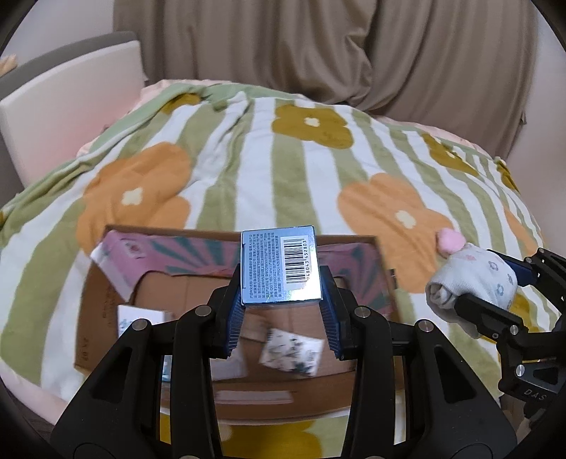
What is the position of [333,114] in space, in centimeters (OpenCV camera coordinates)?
(16.9, -34.5, 67.2)

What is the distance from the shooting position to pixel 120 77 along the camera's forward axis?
505mm

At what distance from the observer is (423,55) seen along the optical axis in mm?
617

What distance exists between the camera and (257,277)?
3.76 inches

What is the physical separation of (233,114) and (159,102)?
21.3 centimetres

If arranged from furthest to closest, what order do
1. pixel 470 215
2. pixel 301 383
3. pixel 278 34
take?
pixel 278 34 → pixel 470 215 → pixel 301 383

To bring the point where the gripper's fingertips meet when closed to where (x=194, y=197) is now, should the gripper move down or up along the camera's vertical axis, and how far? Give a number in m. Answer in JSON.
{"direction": "up", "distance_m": 0.070}

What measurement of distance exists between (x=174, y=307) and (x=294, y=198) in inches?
10.83

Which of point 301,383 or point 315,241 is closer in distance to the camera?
point 315,241

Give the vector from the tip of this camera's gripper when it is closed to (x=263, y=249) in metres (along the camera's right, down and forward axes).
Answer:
(-0.009, -0.019, -0.028)

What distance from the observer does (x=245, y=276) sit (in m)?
0.096

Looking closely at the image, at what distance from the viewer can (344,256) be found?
0.242m

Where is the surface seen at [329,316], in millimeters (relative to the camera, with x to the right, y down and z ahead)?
(20, 42, 83)

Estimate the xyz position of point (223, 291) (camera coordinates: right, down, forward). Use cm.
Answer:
(-2.8, 3.4, 9.3)

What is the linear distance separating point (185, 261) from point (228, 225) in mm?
119

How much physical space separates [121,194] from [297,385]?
15.68 inches

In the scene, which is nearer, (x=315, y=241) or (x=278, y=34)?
(x=315, y=241)

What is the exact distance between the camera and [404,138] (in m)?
0.680

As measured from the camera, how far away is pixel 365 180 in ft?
1.480

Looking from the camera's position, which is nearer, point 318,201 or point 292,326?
point 292,326

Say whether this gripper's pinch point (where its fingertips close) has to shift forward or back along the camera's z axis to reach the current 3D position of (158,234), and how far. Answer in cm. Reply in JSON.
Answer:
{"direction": "forward", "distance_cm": 7.4}

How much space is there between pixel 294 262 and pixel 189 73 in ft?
3.417

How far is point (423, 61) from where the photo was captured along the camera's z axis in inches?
25.22

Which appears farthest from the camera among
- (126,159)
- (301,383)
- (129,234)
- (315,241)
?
(126,159)

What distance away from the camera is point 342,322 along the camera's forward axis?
0.074m

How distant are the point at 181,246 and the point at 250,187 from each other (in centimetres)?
21.9

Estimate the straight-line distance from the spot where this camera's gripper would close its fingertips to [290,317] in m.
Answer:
0.154
